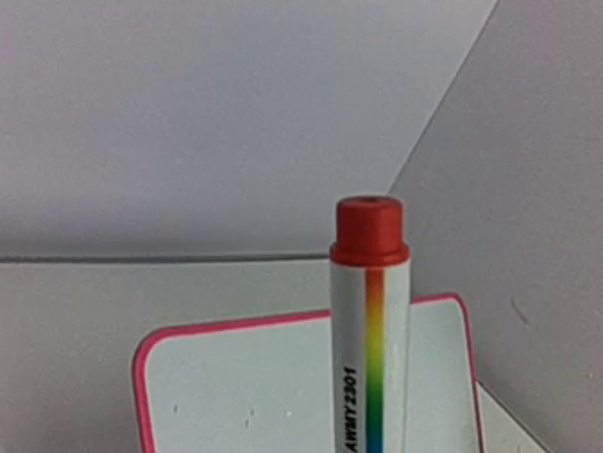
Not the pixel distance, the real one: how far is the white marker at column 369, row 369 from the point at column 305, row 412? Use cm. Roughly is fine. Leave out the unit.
33
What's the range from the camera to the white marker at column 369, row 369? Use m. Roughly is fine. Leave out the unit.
0.08
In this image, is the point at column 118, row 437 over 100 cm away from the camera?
No.
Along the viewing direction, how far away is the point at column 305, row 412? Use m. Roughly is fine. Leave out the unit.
0.40
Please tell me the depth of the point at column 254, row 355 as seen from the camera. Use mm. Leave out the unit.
378
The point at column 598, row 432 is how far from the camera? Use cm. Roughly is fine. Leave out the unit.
75
